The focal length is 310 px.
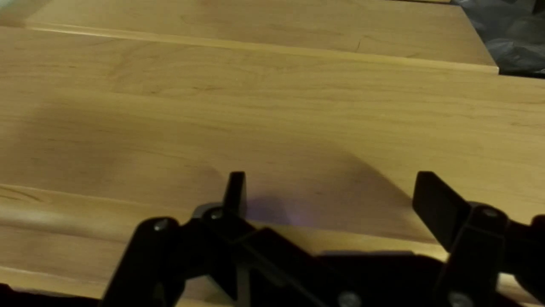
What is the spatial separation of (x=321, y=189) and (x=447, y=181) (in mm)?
76

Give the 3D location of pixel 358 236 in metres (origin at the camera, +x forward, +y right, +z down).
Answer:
(0.160, 0.043, 0.042)

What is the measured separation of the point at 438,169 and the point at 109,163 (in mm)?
197

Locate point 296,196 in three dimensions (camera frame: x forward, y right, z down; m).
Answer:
(0.174, 0.013, 0.023)

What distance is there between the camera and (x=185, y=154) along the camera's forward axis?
0.191m

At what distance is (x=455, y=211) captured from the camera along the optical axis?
0.414 feet

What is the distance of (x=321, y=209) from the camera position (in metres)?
0.169

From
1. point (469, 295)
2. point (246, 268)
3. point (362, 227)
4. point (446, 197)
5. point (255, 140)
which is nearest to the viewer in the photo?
point (469, 295)

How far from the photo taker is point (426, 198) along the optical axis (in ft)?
0.491

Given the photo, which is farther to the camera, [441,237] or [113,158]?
[113,158]

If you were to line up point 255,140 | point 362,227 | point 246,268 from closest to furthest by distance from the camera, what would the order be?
point 246,268
point 362,227
point 255,140

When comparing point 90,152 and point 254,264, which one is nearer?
point 254,264

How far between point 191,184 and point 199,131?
42 mm

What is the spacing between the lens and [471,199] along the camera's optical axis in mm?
177

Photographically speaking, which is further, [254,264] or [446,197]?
[446,197]

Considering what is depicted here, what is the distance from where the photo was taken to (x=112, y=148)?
0.193m

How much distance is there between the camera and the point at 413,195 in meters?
0.177

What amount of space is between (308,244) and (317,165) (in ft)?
0.157

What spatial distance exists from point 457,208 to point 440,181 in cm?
2.1

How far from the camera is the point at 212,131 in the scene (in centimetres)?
20.5

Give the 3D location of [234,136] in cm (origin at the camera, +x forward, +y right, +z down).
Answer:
(20.3, -2.6, -1.2)

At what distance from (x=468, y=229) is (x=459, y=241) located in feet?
0.033

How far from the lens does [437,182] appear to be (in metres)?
0.144
